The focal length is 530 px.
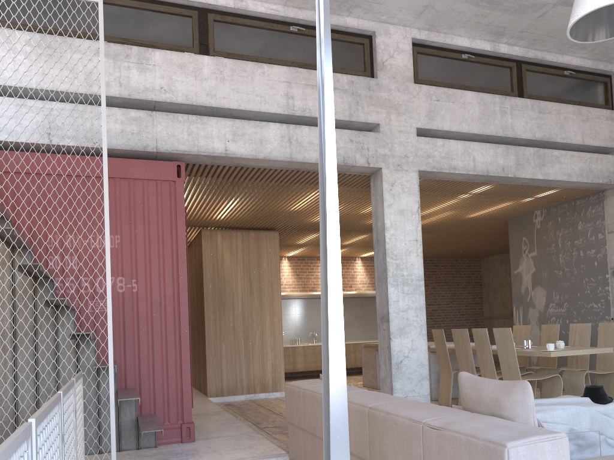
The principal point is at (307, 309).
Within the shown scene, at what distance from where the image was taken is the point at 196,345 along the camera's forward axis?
10915mm

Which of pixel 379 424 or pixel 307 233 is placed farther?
pixel 307 233

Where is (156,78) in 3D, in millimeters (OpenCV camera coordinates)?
(-1628, -2506, 5698)

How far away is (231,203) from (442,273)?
9.61 meters

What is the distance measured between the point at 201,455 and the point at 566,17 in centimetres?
695

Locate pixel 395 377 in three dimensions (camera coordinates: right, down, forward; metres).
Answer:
(1.09, 0.85, 6.50)

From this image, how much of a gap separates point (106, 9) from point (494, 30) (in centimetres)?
485

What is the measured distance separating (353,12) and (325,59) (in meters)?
5.02

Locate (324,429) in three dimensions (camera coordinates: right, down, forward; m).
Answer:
(0.07, 0.49, 2.13)

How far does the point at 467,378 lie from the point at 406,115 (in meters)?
4.79

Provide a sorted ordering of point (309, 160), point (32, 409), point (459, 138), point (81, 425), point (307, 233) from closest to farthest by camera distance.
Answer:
1. point (81, 425)
2. point (32, 409)
3. point (309, 160)
4. point (459, 138)
5. point (307, 233)

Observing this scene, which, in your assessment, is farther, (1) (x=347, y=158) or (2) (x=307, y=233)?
(2) (x=307, y=233)

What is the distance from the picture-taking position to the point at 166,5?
5.86 meters

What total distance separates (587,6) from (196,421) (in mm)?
5982

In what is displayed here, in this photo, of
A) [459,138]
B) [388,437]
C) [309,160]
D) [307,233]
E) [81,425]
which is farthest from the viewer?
[307,233]

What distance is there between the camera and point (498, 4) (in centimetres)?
640

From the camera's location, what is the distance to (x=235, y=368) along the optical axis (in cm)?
977

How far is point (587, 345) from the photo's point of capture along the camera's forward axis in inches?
295

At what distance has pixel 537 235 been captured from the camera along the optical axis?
9.64 meters

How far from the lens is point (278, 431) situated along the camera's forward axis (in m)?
6.61

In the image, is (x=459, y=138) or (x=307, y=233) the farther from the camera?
(x=307, y=233)

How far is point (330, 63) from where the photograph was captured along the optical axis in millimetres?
2174

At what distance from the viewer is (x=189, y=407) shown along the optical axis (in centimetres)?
574
